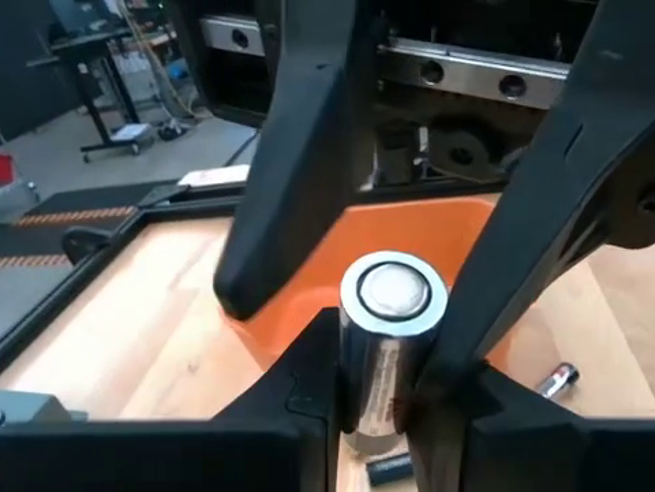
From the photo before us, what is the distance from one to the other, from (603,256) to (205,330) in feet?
1.192

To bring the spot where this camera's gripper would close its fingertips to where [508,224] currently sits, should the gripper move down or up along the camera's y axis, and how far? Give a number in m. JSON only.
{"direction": "up", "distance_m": 0.023}

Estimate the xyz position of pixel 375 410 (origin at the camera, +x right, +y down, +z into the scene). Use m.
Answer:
(0.009, 0.029, 0.078)

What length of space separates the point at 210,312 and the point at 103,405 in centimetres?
11.9

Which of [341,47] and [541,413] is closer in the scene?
[541,413]

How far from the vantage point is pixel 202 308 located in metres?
0.437

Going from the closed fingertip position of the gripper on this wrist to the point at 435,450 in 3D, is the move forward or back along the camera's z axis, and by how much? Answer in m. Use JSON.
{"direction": "back", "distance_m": 0.036}

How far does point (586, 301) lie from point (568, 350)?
58mm

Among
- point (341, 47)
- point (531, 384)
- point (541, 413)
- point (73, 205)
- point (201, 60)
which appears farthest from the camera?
point (73, 205)

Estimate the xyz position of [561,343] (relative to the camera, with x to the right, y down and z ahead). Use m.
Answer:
(0.169, 0.070, 0.313)

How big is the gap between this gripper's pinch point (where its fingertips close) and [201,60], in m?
0.098

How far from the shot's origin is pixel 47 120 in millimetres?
4347

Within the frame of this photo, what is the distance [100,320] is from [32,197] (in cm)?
362.8

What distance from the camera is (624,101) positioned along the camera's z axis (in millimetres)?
71

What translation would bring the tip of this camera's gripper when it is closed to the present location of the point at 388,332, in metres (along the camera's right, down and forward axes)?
(-0.004, -0.008, -0.047)

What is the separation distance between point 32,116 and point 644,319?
4977mm

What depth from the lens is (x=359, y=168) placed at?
0.113 meters

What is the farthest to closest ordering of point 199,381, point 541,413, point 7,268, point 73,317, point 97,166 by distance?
1. point 97,166
2. point 7,268
3. point 73,317
4. point 199,381
5. point 541,413

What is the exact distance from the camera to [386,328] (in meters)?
0.065

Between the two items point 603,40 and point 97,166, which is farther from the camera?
point 97,166

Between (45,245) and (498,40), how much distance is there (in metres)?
3.183

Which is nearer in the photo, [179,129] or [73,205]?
[73,205]

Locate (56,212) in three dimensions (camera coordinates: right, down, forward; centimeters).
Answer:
(-193.6, -23.8, 317.8)

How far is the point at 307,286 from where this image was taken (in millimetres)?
394

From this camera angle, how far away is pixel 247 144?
11.684 ft

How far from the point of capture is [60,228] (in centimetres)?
290.7

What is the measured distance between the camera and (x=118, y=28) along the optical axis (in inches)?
147.81
